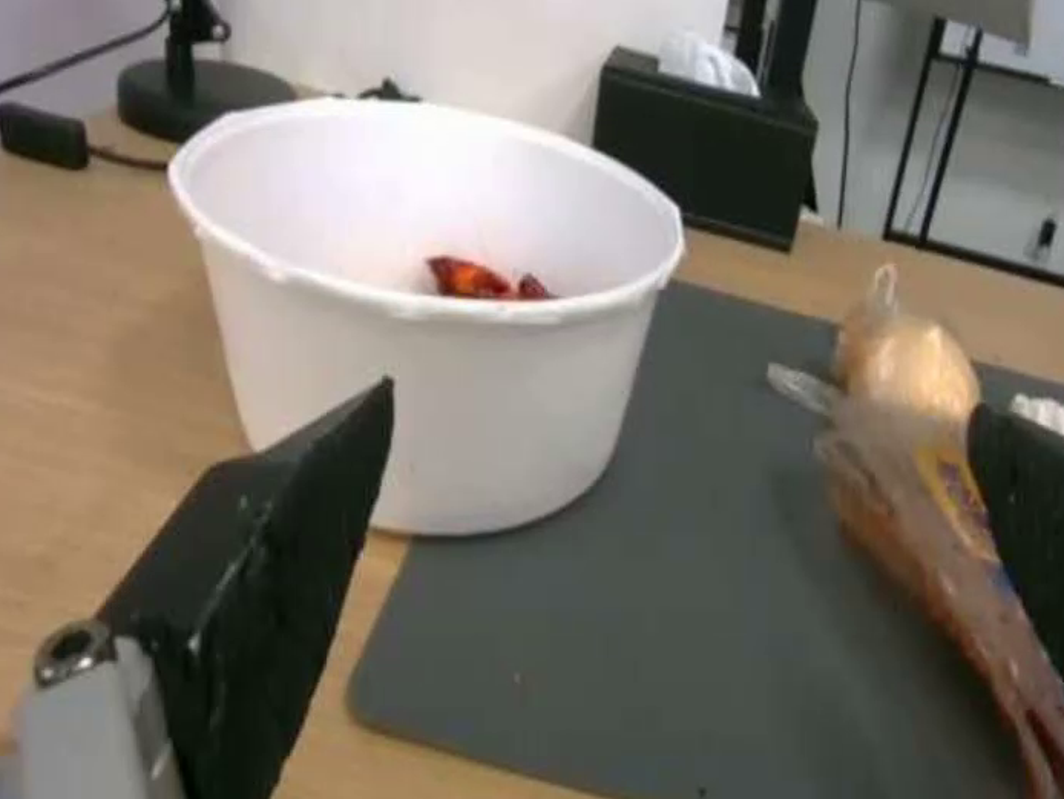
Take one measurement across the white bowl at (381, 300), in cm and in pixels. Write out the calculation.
Physical span ~ 17.8 cm
Edges: (196, 236), (630, 387)
Span in the image = sqrt((630 - 196)**2 + (387 - 236)**2) = 460 px
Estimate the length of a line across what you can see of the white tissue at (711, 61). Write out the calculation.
Physical span ~ 9.0 cm
Edges: (661, 47), (752, 73)
Span in the image = sqrt((752 - 661)**2 + (73 - 47)**2) = 95 px
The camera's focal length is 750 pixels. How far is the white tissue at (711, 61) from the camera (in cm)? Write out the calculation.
Depth = focal length * physical span / span in the image = 750 * 9.0 / 95 = 71.1 cm
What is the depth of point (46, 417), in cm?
33.1
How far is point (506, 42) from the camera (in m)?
0.788
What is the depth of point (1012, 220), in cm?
299.3
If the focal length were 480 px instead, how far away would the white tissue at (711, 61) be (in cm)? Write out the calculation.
Depth = focal length * physical span / span in the image = 480 * 9.0 / 95 = 45.5 cm
